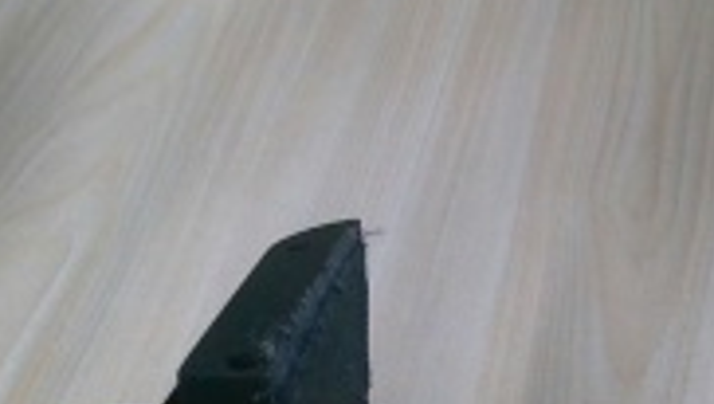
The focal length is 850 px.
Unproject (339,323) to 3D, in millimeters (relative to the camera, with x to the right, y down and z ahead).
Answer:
(-1, 13, 92)

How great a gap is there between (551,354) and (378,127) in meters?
0.10

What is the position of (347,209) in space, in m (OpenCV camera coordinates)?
(-0.002, 0.002, 0.252)

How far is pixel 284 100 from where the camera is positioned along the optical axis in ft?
0.93

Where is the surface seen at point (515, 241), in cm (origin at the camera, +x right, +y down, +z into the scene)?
(4.5, 1.1, 23.6)

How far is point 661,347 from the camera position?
0.21 meters

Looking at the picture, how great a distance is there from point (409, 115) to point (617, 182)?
0.07 m

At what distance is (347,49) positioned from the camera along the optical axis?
29.5cm

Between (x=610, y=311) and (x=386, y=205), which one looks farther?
(x=386, y=205)

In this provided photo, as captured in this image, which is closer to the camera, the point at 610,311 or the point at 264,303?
the point at 264,303

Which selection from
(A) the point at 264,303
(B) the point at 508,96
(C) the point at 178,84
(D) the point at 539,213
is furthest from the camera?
(C) the point at 178,84

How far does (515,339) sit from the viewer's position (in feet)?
0.71

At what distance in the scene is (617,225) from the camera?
0.765ft

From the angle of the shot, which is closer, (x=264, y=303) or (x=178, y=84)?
(x=264, y=303)

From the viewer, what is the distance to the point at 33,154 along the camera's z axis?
286 millimetres

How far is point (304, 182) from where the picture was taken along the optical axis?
0.858 feet

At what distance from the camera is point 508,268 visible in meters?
0.23

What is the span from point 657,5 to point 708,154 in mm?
69

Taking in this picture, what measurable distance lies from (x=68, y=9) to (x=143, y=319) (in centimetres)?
14.0

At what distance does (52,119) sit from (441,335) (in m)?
0.15

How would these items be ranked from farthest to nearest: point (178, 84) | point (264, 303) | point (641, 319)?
point (178, 84) → point (641, 319) → point (264, 303)

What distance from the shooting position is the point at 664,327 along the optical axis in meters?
0.21

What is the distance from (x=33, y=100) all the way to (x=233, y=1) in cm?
7.4
